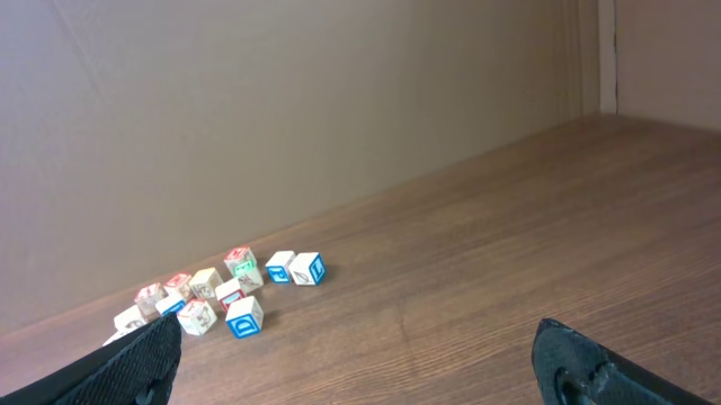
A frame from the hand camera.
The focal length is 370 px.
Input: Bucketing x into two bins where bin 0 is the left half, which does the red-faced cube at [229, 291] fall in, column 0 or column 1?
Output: Column 0.
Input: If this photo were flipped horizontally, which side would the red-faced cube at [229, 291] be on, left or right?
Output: Right.
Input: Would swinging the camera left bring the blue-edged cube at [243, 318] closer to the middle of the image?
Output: Yes.
